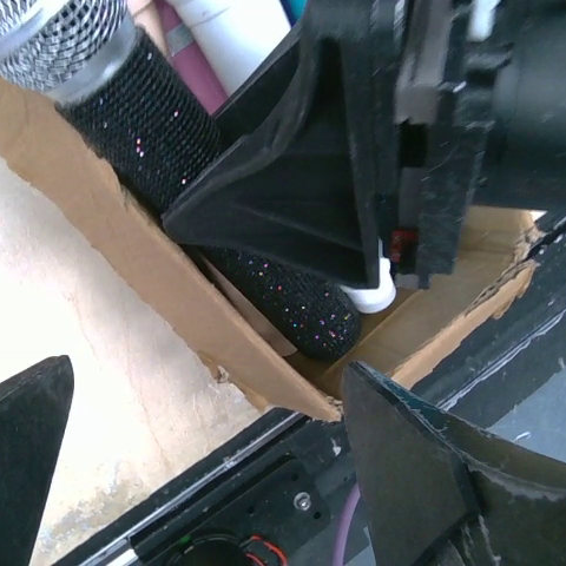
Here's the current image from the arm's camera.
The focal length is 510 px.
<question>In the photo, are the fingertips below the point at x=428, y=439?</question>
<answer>No.</answer>
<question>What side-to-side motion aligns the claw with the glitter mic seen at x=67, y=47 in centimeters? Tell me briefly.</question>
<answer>Maybe 4 cm left.</answer>
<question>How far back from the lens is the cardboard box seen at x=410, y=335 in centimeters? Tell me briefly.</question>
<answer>26 cm or so.</answer>
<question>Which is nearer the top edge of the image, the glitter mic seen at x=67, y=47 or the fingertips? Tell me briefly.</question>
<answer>The glitter mic seen at x=67, y=47 is closer to the top edge than the fingertips.</answer>
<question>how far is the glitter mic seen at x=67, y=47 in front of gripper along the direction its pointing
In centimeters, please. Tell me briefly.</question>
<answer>About 7 cm along the axis.</answer>
